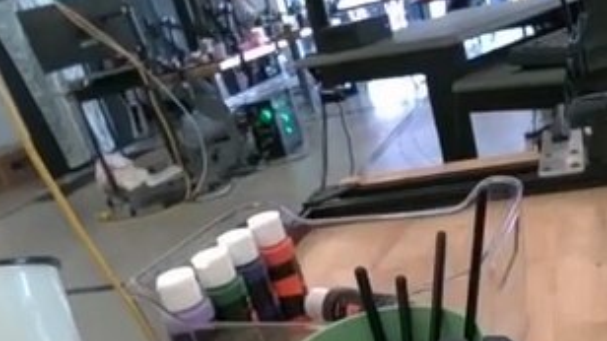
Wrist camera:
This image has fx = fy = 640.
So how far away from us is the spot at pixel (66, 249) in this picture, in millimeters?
3897 mm.
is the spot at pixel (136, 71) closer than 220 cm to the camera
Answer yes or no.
No.
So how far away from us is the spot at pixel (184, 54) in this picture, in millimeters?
5080 mm.
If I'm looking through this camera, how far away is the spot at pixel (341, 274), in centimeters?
62.6 cm.
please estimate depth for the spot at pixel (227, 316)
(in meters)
0.464 m.
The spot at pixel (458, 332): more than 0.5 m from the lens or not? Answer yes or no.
No.
